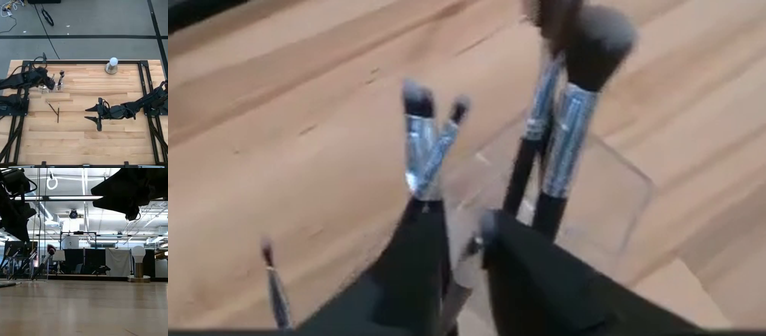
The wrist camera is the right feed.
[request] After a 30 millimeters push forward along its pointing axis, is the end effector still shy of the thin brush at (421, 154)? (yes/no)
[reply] yes
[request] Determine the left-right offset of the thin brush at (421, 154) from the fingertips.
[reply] left by 0.4 inches
